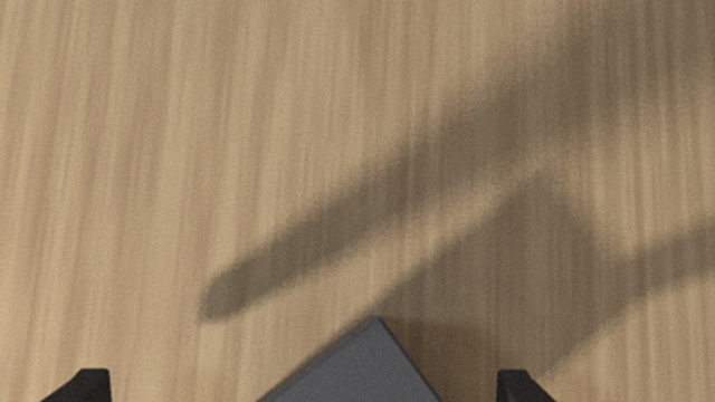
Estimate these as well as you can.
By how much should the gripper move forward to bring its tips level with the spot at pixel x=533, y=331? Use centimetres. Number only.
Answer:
2.5
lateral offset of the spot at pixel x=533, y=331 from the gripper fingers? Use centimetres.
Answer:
5.9 right
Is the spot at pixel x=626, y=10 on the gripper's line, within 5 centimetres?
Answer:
No.
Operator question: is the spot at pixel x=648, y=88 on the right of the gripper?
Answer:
Yes.
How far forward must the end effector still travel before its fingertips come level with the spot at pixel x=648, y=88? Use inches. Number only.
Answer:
2.0
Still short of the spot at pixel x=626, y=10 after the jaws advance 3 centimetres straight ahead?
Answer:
Yes.
